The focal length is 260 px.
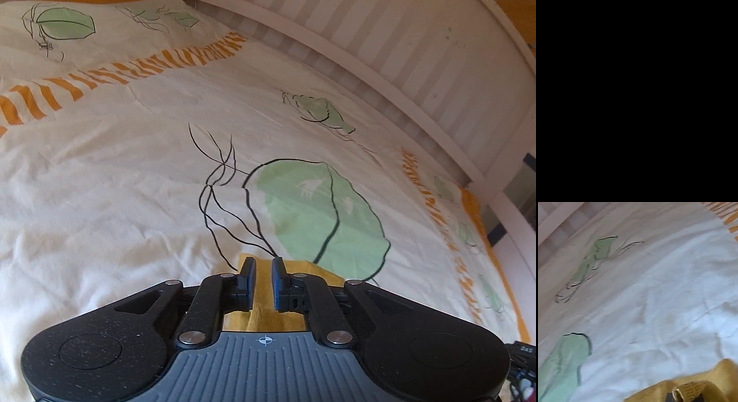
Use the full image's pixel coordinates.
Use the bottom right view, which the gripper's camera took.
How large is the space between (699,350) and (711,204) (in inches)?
14.90

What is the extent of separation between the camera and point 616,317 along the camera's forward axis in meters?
0.409

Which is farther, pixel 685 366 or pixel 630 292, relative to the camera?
pixel 630 292

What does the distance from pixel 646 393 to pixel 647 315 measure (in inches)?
5.03

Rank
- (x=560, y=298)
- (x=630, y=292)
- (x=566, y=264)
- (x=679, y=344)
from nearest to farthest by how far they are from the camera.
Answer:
1. (x=679, y=344)
2. (x=630, y=292)
3. (x=560, y=298)
4. (x=566, y=264)

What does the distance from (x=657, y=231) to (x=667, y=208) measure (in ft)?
0.508

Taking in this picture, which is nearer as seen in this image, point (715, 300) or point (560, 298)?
point (715, 300)

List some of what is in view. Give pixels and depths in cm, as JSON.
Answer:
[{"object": "bedspread", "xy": [678, 292], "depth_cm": 32.6}]

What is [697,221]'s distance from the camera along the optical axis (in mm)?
470

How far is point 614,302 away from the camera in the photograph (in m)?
0.458

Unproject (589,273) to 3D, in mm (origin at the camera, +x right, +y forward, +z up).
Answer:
(-144, 755, 86)

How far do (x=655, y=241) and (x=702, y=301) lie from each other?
0.935 ft

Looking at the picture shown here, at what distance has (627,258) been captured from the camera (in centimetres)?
58.0

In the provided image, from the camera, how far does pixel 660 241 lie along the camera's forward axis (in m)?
0.510

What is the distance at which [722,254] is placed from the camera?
0.318 metres

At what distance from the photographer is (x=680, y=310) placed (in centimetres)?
29.7

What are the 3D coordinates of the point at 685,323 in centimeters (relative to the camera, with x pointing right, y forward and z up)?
(5.1, 27.3, -2.3)

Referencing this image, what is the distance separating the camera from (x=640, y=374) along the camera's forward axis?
0.873 ft
